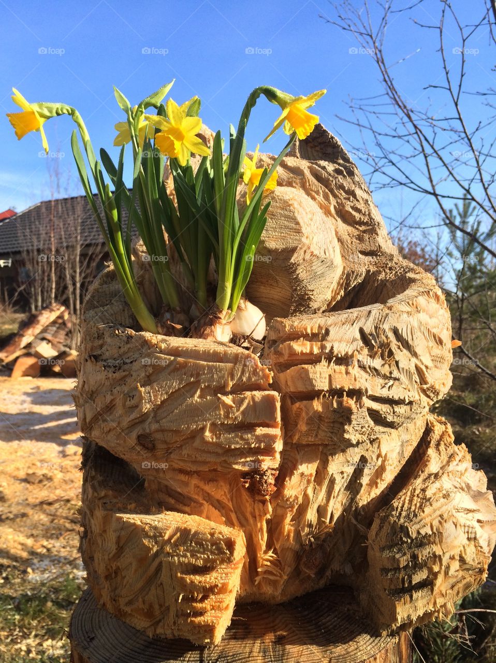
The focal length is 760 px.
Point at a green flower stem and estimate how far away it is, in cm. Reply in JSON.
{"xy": [115, 236], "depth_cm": 72.9}
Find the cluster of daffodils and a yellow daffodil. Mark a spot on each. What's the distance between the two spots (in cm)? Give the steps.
Cluster of daffodils: at (190, 211), depth: about 74.5 cm
Yellow daffodil: at (178, 132), depth: about 68.1 cm
Gap across the image: about 6.0 cm
Depth gap = 74.5 - 68.1 = 6.4 cm
Total distance = sqrt(gap across the image^2 + depth gap^2) = sqrt(6.0^2 + 6.4^2) = 8.8 cm
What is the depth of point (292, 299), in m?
0.81
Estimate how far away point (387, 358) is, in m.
0.65
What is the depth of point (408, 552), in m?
0.65
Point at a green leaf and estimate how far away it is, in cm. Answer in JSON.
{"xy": [85, 181], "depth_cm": 72.9}
